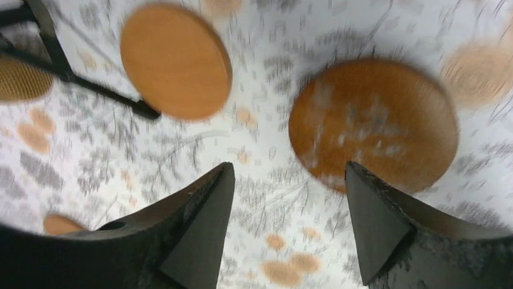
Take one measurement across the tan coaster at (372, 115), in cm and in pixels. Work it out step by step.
Real size ≈ 10.6 cm
Opposite edges: (289, 124), (457, 127)
Size in the image = √((457 − 289)² + (127 − 124)²) = 168 px
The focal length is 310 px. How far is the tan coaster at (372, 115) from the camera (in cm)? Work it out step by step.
Distance = focal length × real size / size in the image = 310 × 10.6 / 168 = 19.6 cm
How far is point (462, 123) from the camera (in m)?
0.19
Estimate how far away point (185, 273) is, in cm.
8.3
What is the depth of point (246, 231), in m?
0.32
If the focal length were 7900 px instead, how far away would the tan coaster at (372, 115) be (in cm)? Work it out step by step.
Distance = focal length × real size / size in the image = 7900 × 10.6 / 168 = 498.5 cm
